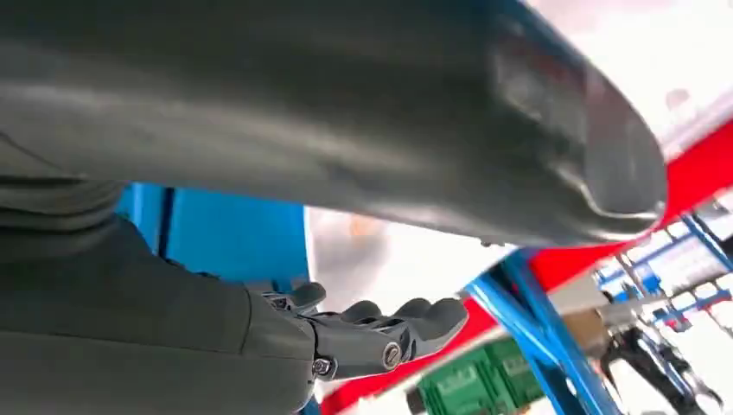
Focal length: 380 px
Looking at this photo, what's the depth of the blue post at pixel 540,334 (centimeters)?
36.1 cm
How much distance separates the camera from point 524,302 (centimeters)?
37.8 cm
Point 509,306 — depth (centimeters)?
37.2 cm
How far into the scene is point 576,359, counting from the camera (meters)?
0.346 m
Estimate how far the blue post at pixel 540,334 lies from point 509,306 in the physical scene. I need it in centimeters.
3.7 cm
